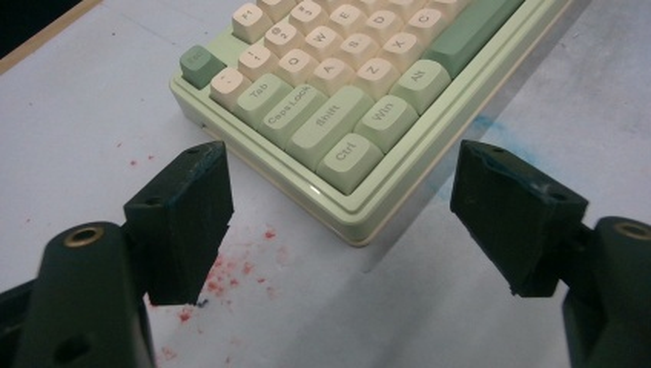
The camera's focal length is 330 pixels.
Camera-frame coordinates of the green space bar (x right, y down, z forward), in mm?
(60, -63, 145)
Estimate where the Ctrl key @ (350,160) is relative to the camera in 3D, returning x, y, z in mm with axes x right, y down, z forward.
(9, -9, 128)
